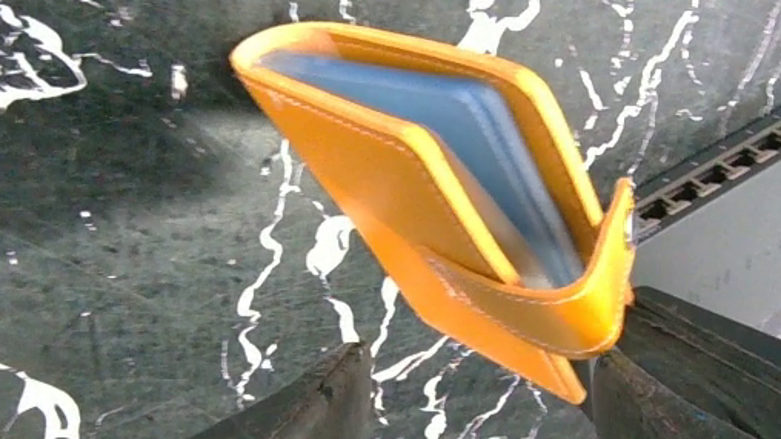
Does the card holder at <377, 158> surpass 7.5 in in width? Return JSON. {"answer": false}
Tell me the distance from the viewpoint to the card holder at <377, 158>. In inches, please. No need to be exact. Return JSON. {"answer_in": 5}
